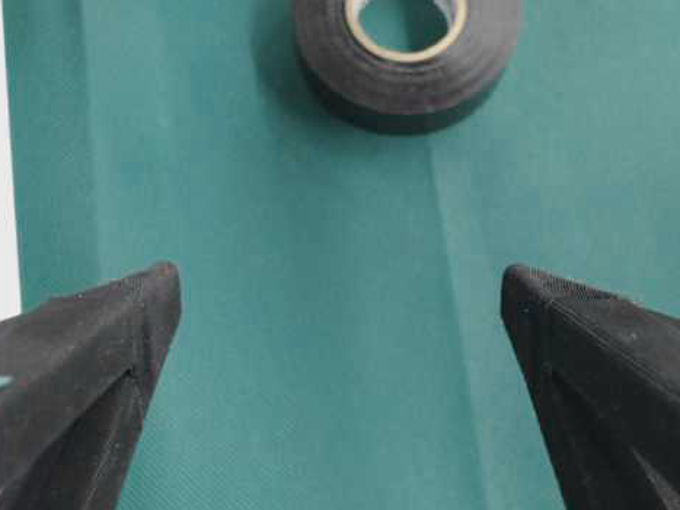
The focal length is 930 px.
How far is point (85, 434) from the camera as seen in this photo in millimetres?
136

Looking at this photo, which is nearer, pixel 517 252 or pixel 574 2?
pixel 517 252

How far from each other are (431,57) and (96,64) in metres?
0.108

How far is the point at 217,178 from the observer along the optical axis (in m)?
0.288

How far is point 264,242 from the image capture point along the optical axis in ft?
0.930

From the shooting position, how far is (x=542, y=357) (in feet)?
0.473

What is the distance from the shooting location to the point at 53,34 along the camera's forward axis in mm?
299

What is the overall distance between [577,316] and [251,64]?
194mm

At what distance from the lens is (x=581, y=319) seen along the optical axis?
12.7 cm

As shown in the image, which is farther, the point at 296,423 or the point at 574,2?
the point at 574,2

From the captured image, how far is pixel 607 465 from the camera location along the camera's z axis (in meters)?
0.130

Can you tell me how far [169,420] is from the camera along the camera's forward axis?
26.9 cm

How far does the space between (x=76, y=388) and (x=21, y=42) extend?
21.0 centimetres

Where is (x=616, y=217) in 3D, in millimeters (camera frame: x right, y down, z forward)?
(85, -11, 287)

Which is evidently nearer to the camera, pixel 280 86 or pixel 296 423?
pixel 296 423

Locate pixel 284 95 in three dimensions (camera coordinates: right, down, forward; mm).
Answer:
(-18, -51, 296)

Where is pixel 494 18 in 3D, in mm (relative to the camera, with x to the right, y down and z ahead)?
(47, -72, 283)

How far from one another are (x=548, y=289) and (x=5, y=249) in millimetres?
152

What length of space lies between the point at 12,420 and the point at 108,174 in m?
0.200

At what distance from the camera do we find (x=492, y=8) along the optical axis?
28.4 cm

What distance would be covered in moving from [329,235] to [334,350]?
0.036m
